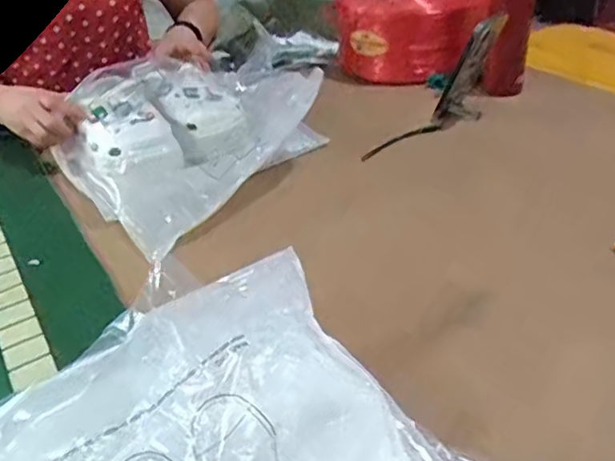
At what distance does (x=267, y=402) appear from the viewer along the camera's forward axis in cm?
42.6

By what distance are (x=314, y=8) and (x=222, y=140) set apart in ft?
1.75

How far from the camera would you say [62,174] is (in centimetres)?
82.6

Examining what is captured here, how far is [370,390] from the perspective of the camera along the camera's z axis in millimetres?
450

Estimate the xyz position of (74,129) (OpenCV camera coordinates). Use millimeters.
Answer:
(-314, -136, 808)

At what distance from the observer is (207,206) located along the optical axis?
0.69m

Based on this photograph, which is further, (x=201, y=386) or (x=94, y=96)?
(x=94, y=96)

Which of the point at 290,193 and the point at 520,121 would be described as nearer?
the point at 290,193

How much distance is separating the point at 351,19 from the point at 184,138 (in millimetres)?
348

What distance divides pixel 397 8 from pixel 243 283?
0.63 metres

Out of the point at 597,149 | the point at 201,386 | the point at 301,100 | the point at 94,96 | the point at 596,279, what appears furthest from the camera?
the point at 597,149

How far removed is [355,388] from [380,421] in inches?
1.18

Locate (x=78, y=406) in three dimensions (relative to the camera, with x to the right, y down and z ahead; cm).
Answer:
(-16.0, 12.3, 41.9)

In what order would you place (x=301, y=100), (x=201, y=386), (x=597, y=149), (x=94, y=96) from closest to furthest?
(x=201, y=386) → (x=301, y=100) → (x=94, y=96) → (x=597, y=149)

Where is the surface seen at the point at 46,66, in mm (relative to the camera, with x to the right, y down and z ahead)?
(-417, -263, 958)

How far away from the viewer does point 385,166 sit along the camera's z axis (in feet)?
2.52

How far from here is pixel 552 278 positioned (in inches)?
27.40

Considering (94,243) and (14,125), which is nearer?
(94,243)

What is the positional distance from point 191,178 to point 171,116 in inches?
5.37

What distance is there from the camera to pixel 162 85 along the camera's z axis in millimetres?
817

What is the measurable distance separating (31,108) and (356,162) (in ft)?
1.44

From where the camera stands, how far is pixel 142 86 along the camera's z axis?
811 millimetres

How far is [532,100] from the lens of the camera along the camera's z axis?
92.6 centimetres
